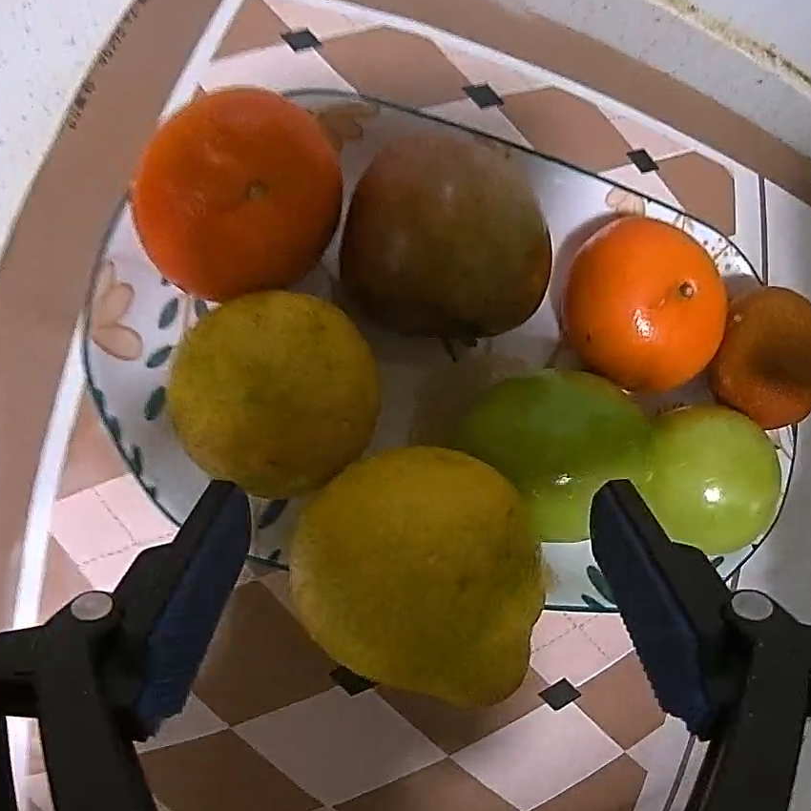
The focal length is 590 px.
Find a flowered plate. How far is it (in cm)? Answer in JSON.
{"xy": [118, 314], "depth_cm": 16.6}
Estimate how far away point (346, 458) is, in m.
0.150
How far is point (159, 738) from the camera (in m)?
0.159
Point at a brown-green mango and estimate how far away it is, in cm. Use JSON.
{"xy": [447, 238], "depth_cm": 15.1}
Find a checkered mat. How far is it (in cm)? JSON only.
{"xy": [261, 762], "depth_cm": 16.6}
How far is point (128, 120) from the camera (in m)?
0.201
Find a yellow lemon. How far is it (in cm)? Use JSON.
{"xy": [419, 576], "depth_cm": 11.4}
